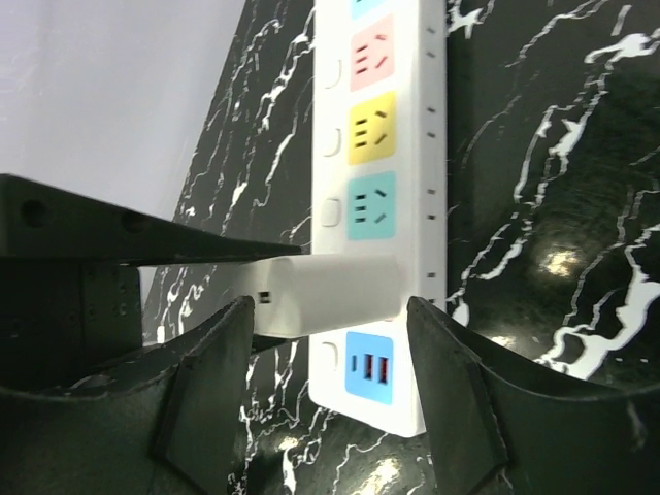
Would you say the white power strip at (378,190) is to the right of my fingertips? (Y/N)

Y.

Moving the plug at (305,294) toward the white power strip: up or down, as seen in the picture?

up

